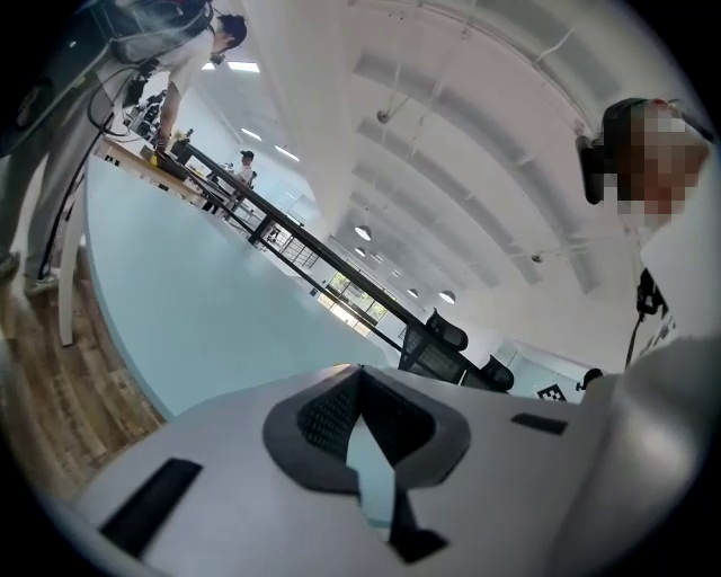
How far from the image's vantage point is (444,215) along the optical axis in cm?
378.8

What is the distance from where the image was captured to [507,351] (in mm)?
3942

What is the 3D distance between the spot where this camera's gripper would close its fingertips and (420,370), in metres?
0.875

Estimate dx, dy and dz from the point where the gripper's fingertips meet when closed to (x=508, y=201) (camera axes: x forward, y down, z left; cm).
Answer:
(222.2, -158.1, -270.3)

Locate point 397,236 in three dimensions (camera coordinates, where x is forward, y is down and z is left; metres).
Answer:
(5.709, -1.691, -1.288)

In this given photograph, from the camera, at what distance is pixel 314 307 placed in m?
0.737

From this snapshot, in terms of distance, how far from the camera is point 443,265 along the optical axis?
5402 mm

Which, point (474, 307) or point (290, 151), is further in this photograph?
point (474, 307)

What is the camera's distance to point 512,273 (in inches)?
143.01

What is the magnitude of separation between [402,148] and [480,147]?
1555 millimetres

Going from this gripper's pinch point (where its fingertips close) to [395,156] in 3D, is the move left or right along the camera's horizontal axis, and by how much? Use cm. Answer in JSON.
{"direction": "right", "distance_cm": 76.7}

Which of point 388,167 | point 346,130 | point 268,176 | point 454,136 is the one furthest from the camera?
point 268,176

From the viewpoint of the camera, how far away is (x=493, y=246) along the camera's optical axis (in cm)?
347.2

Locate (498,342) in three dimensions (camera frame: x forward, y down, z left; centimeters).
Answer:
(425.1, 176.6, -426.2)

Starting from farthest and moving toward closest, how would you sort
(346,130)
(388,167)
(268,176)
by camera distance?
(268,176) → (388,167) → (346,130)

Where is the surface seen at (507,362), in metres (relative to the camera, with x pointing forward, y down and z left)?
(3.813, 2.280, -4.326)

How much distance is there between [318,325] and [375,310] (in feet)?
19.586

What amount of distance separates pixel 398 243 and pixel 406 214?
1.491 meters

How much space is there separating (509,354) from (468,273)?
2.805 metres

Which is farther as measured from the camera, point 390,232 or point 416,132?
point 390,232

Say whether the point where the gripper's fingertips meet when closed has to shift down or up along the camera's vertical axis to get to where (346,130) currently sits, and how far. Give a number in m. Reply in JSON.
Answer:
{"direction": "up", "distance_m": 3.231}

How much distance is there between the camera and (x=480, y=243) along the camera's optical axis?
3.703 m

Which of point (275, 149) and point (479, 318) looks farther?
point (479, 318)

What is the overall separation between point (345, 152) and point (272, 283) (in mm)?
4222

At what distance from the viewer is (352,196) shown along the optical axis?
5.349m

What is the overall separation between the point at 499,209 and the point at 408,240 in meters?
3.118

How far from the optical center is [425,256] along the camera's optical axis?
564.3 cm
